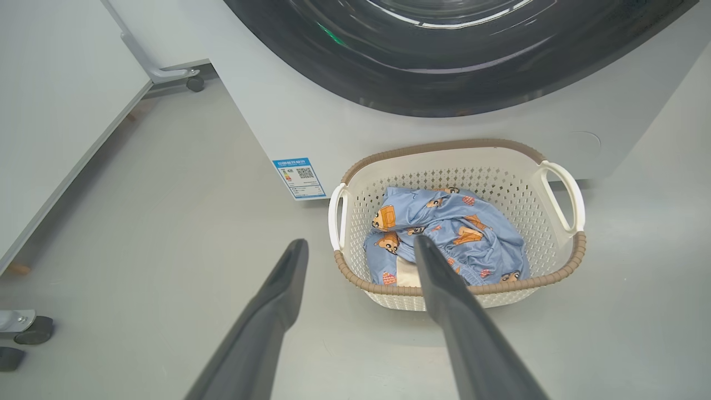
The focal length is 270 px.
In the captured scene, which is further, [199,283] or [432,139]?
[199,283]

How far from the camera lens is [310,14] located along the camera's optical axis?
280 millimetres

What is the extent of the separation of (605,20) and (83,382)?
888 millimetres

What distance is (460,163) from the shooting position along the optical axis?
17.10 inches

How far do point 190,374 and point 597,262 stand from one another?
670mm

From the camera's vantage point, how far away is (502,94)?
315mm

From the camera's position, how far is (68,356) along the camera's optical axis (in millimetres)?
487

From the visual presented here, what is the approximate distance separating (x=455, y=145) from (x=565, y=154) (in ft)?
0.60

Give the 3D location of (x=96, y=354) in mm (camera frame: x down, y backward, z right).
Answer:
(261, -480, -472)

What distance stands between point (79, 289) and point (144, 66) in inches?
31.60

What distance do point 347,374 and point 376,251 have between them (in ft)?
0.61

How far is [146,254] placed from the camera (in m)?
0.60

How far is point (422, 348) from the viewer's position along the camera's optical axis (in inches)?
15.55

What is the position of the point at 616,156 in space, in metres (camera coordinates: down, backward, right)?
(-0.089, -0.423, 0.421)

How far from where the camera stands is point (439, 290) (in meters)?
0.08

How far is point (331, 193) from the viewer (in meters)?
0.54

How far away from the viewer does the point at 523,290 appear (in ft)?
1.01

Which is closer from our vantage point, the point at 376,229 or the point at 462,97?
the point at 462,97

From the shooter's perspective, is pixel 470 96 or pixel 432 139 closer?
pixel 470 96

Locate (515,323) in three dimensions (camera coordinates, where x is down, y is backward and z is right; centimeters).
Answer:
(16.1, -39.0, 23.3)

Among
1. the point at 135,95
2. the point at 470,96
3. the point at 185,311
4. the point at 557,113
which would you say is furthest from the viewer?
the point at 135,95

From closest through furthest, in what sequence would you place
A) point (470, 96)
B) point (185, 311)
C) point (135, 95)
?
point (470, 96), point (185, 311), point (135, 95)

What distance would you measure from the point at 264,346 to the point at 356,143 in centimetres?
39.5
